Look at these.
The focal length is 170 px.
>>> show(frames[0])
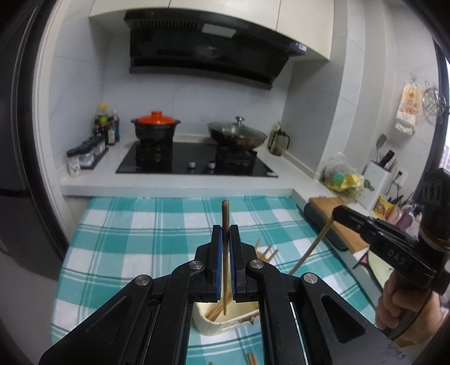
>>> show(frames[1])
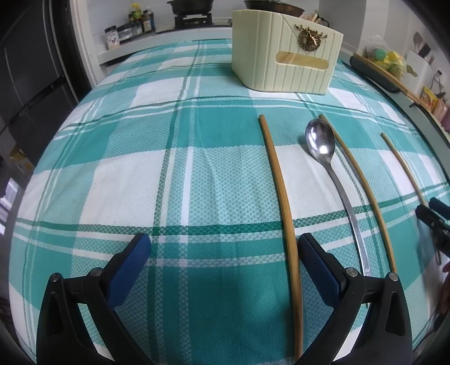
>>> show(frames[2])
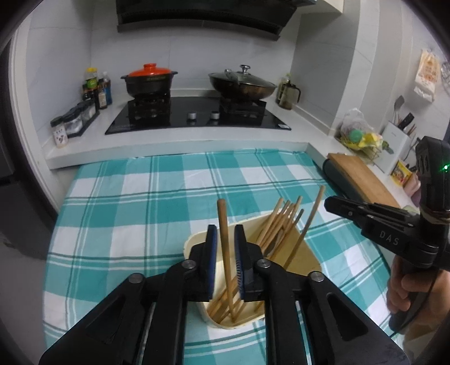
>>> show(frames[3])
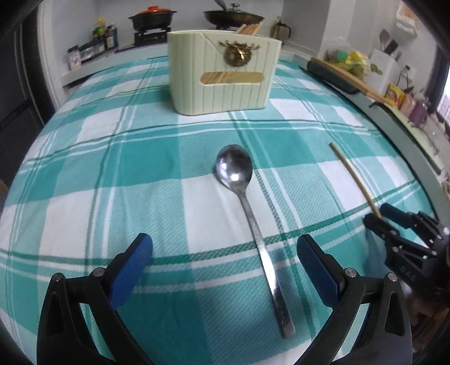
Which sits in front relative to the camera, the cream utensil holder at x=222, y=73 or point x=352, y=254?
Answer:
Point x=352, y=254
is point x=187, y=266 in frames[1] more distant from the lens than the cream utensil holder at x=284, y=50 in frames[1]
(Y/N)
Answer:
N
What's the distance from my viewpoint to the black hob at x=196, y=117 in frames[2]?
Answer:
634 mm
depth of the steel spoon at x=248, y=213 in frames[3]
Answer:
147 mm
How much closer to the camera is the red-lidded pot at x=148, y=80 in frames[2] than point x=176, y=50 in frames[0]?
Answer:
137 mm
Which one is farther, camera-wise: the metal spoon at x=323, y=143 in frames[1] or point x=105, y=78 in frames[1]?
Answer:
Point x=105, y=78 in frames[1]
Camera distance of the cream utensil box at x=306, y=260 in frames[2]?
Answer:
209 mm
